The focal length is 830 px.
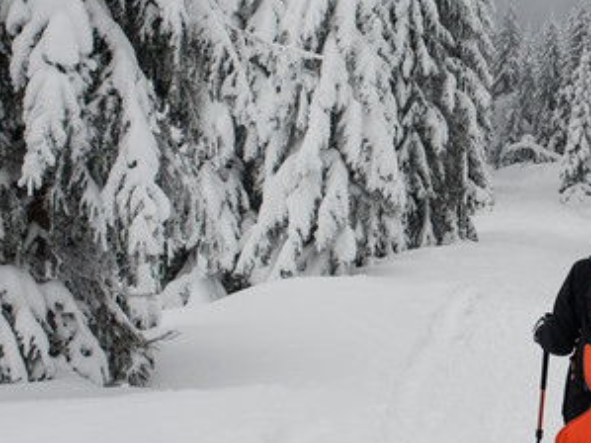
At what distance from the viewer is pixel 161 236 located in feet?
28.1

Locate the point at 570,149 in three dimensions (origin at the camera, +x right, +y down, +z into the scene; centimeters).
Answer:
(1960, -518, 5715)

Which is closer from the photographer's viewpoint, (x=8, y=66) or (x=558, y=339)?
(x=558, y=339)

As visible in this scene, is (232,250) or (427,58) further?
(427,58)

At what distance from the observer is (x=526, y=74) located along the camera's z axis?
256ft

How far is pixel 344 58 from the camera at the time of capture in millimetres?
19565

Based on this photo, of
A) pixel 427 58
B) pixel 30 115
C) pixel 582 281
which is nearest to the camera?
pixel 582 281

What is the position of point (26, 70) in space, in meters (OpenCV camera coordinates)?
(-2.49, -1.41, 8.34)

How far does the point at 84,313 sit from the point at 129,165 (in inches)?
73.7

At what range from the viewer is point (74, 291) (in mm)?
9504

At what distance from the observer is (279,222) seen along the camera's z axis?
19.6m

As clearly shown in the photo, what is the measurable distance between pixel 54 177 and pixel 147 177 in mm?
998

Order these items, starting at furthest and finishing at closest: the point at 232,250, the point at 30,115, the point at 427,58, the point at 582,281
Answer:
the point at 427,58
the point at 232,250
the point at 30,115
the point at 582,281

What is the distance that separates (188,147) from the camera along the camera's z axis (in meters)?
10.3

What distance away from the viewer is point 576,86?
61355mm

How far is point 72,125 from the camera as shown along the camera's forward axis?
325 inches

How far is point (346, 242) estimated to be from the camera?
1949 centimetres

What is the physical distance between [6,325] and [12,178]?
149 cm

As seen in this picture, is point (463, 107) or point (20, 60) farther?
point (463, 107)

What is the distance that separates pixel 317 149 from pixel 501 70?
63837 mm

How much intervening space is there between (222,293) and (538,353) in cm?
993

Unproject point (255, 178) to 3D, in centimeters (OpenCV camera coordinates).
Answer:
(-93, -105, 2131)

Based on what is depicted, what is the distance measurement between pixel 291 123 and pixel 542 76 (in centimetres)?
6183
